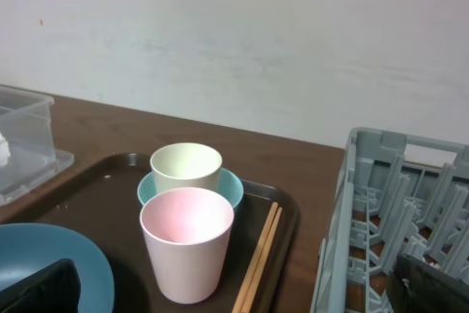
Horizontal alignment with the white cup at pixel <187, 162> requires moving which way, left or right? Easy: left.
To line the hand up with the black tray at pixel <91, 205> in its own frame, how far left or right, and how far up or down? Move the gripper 17.6 cm to the left and 13.7 cm down.
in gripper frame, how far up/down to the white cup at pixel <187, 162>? The up/down move of the end effector in its own frame that lines it up with the white cup at pixel <187, 162> is 7.1 cm down.
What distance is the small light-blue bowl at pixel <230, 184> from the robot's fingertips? It measures 28.4 cm.
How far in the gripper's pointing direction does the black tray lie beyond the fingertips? Estimated 27.3 cm.
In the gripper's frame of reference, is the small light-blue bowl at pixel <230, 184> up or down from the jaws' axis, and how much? Shift 10.3 cm down.
